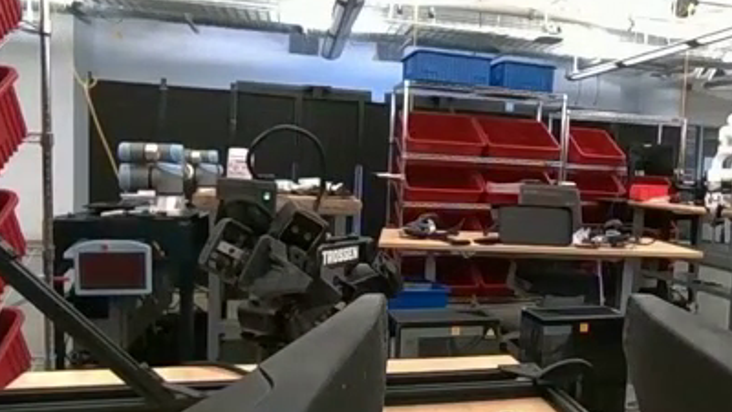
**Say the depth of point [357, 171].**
3.91 m

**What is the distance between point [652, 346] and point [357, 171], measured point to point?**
3.83 m

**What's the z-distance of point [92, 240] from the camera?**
2.59 m

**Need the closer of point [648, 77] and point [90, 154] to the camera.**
point [90, 154]

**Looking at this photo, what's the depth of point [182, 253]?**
2.81 m

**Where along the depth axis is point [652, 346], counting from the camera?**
0.09 m

